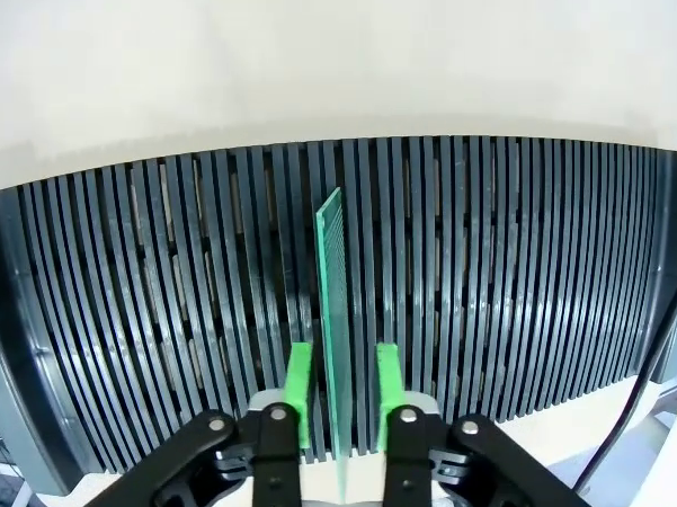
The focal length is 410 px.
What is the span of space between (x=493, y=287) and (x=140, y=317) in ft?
0.60

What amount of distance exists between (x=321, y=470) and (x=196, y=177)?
0.20 m

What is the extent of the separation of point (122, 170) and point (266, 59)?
87 mm

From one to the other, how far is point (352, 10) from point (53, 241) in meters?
0.19

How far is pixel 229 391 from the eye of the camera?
0.20 meters

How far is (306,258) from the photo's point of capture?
0.19 meters

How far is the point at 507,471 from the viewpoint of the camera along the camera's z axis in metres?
0.08

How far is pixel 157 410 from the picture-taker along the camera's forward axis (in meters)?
0.19

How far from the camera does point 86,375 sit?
0.587 ft

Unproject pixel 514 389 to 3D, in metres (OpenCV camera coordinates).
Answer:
(0.112, 0.086, 0.231)

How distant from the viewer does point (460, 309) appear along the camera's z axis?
207 millimetres

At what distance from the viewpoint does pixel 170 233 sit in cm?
17.7

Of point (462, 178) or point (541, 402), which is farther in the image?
point (541, 402)

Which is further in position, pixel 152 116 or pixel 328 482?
pixel 328 482

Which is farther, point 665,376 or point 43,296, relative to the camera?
point 665,376

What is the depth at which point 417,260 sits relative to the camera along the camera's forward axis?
19.5 cm

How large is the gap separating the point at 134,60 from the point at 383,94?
0.423 feet

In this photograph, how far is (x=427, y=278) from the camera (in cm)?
19.8

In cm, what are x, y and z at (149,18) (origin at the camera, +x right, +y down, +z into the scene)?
(-9.6, -11.9, 16.4)

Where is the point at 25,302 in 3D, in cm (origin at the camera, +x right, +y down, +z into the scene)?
(-16.3, 2.5, 16.3)

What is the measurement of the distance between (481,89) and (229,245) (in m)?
0.16
